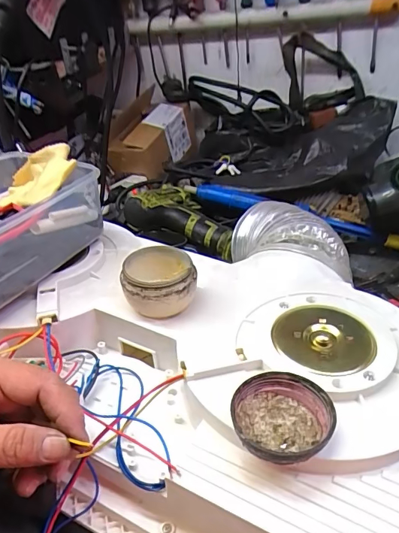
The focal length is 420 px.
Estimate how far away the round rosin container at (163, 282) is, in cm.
36.8
